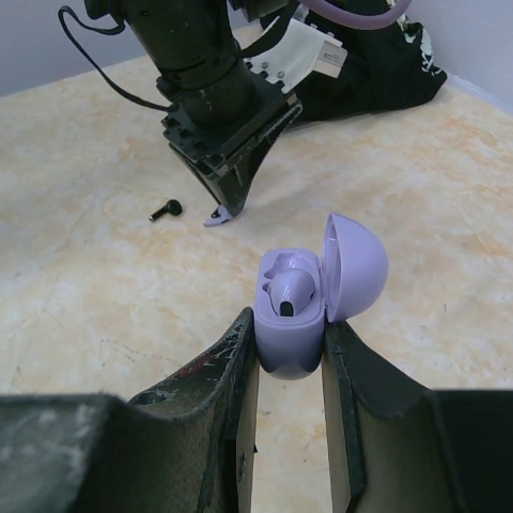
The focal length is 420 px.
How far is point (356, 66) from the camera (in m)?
0.510
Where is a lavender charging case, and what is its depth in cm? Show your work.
Pixel: (302, 291)
Edge pixels: (258, 348), (364, 226)
Size in the image = √((364 - 258)² + (348 - 226)²) = 162 px
Real size ≈ 4.8 cm
Distance = focal length · real size / size in the image = 420 · 4.8 / 162 = 12.4 cm
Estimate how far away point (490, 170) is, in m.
0.489
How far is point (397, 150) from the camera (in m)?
0.506
